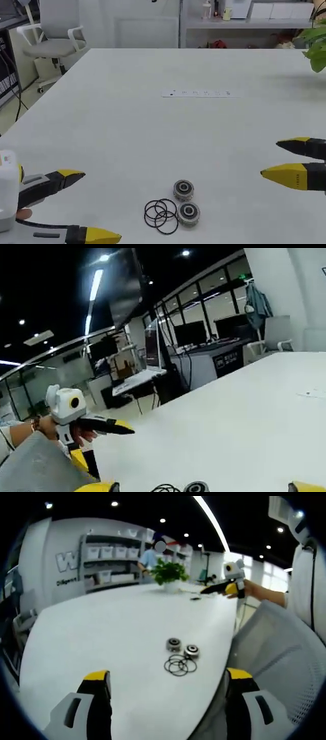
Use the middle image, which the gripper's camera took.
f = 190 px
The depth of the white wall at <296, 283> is 179.7 cm.
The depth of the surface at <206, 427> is 47.0 cm.
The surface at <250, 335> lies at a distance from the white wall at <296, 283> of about 105.7 cm.
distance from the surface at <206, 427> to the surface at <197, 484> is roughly 22.2 cm
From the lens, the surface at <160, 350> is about 87.5 cm away.
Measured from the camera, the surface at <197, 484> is 26.0 cm away.
